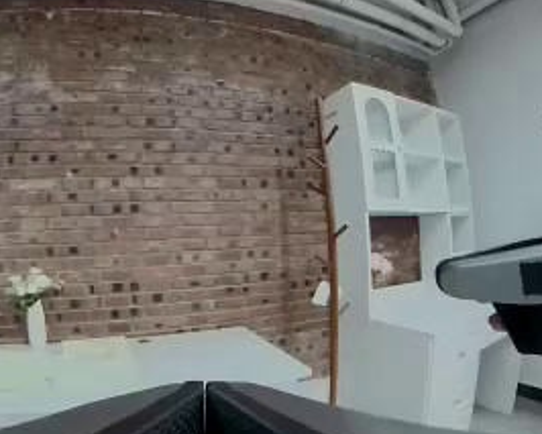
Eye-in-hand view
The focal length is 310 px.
Measured from the camera, pixel (37, 367) is 0.75 metres away.
The desk @ (88, 375) lies at roughly 0.75 metres from the camera.
The front-to-back separation from pixel (249, 335) back to pixel (312, 82) is 0.54 metres.
Between pixel (335, 320) and pixel (263, 62), the more distant from the lens is pixel (263, 62).
Pixel (308, 127) is at a depth of 1.76 metres.
